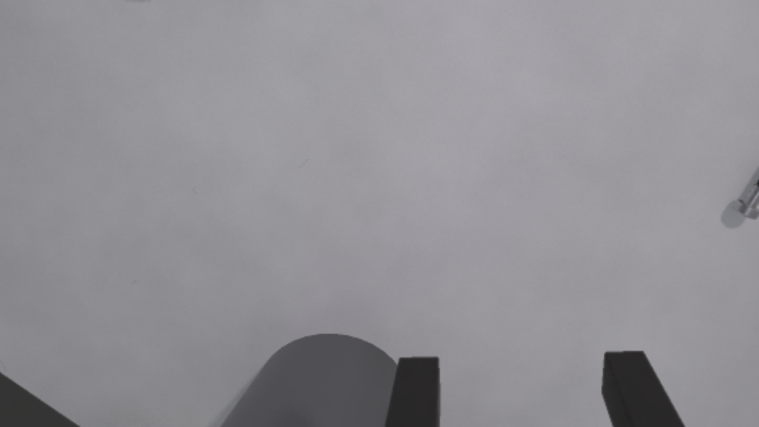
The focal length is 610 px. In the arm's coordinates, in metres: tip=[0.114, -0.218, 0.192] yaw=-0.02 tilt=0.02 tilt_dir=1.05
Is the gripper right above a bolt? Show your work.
Bolt: pixel (758, 192)
Going straight down, the gripper lands at: (483, 162)
Error right in the image ≈ 0.099 m
Error up in the image ≈ -0.011 m
Image right, in the arm's axes = (cos(yaw), sin(yaw)) = (cos(-0.02), sin(-0.02)) = (1.000, -0.020)
Image up, in the arm's axes = (-sin(yaw), cos(yaw)) = (0.020, 1.000)
Move = error right × image right + error up × image up = 0.099 × (1.000, -0.020) + (-0.011) × (0.020, 1.000) = (0.099, -0.013) m
Goal = tip + move = (0.114, -0.218) + (0.099, -0.013) = (0.213, -0.231) m
Length of the move = √(0.099² + (-0.013)²) = 0.100 m
Lined up (within 0.02 m)? 0.100 ≥ 0.02, so no
